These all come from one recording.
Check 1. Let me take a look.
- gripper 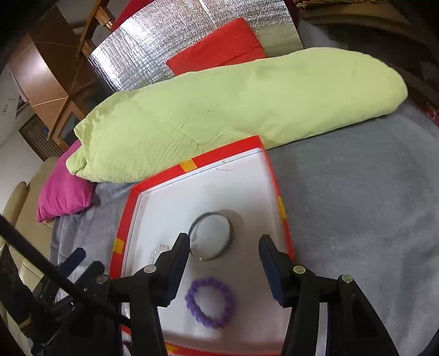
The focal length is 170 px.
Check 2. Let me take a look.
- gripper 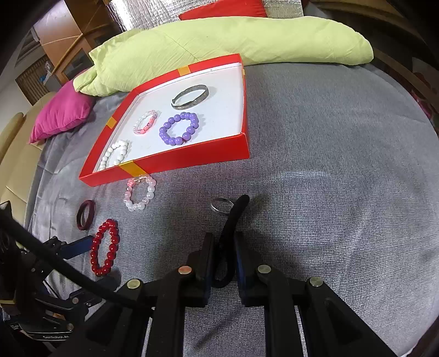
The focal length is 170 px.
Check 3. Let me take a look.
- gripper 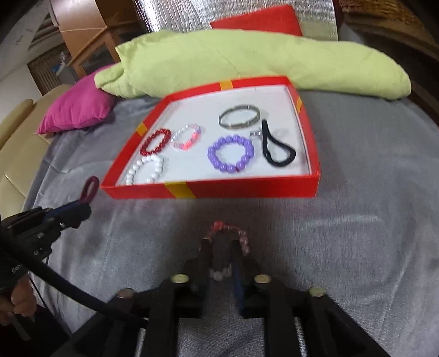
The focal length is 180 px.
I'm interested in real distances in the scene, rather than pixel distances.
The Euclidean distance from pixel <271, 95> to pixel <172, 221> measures 272 millimetres.
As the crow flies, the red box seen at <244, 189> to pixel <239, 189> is 4 millimetres.
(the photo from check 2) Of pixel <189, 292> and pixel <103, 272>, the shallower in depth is pixel <189, 292>.
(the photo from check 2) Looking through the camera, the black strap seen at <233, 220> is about 124 millimetres away.
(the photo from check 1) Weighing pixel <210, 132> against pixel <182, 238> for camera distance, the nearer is pixel <182, 238>.
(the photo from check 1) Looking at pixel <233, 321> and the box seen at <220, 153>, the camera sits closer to pixel <233, 321>.
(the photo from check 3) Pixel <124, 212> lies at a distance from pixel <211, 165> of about 126 millimetres.
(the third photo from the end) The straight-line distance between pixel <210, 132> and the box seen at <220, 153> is 37 millimetres.
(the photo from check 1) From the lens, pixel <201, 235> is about 204 millimetres away.
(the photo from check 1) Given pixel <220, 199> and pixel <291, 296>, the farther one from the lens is pixel <220, 199>.
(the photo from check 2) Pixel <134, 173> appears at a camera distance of 180 millimetres.
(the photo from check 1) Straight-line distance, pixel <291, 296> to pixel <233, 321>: 99 millimetres.
